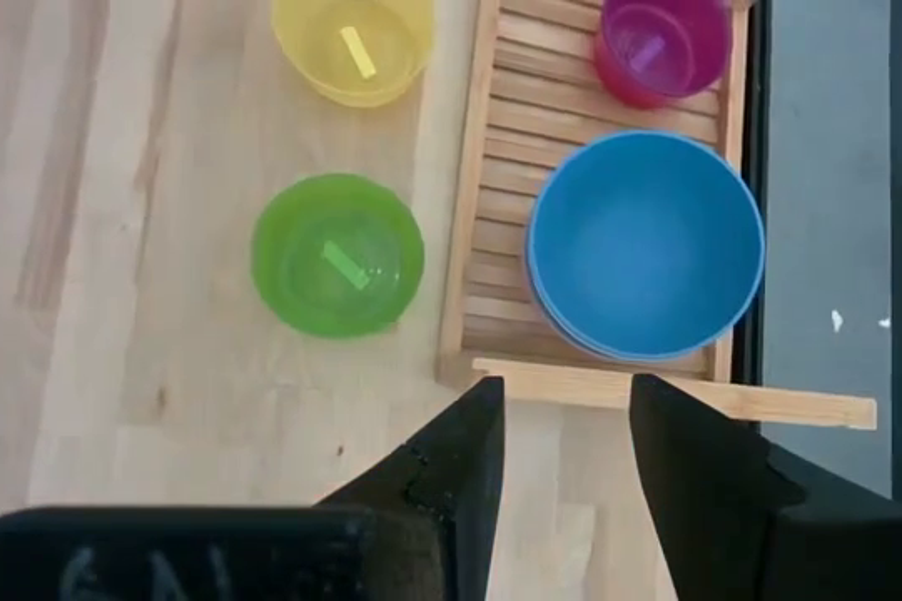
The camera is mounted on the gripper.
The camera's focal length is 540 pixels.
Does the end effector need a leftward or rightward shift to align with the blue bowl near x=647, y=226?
For the blue bowl near x=647, y=226, it's right.

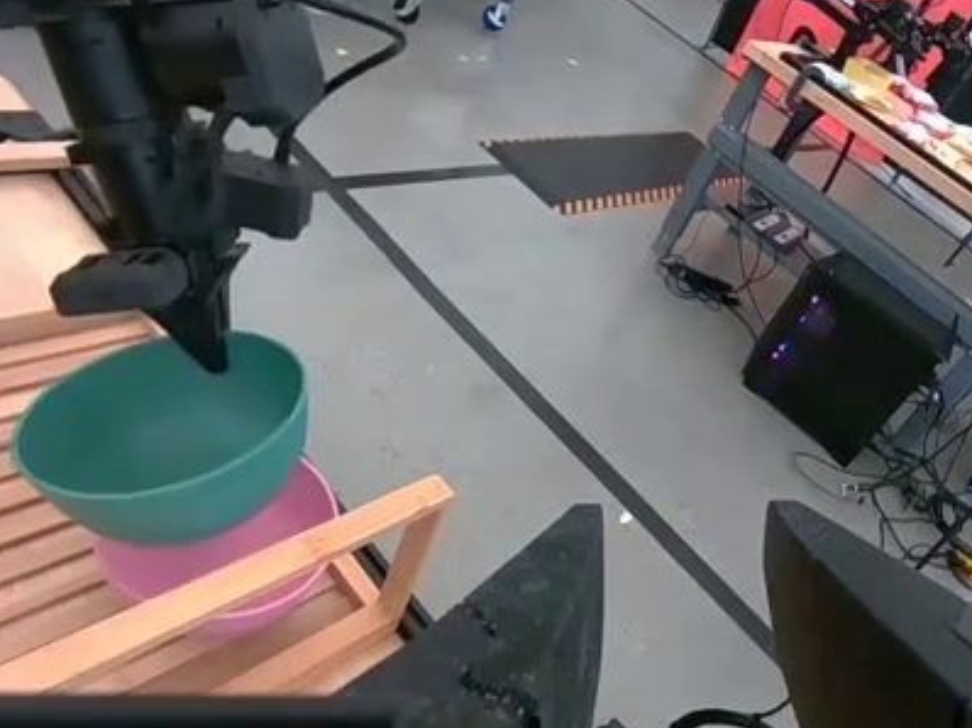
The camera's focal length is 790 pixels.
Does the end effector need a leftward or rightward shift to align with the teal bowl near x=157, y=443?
For the teal bowl near x=157, y=443, it's left.

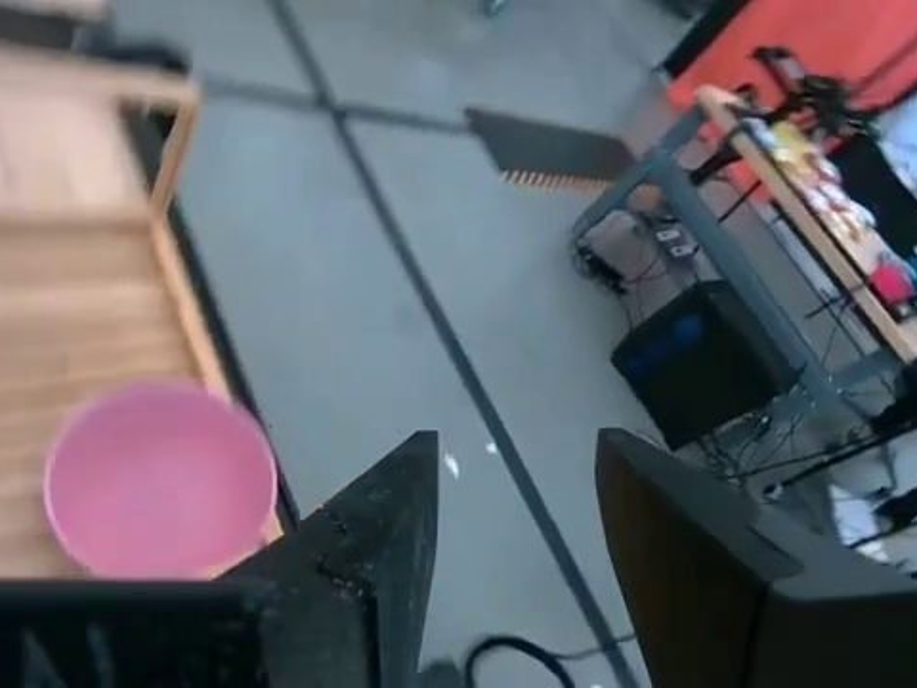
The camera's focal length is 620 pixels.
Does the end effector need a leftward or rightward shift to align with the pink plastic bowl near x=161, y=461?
For the pink plastic bowl near x=161, y=461, it's left.

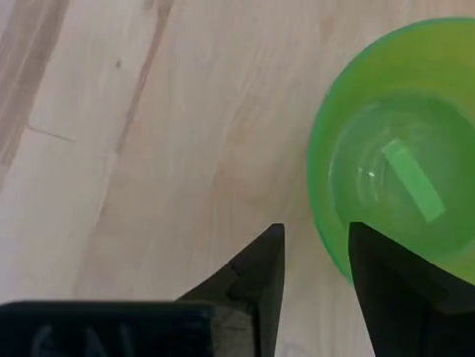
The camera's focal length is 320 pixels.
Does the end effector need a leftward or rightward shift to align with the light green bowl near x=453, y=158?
For the light green bowl near x=453, y=158, it's right.

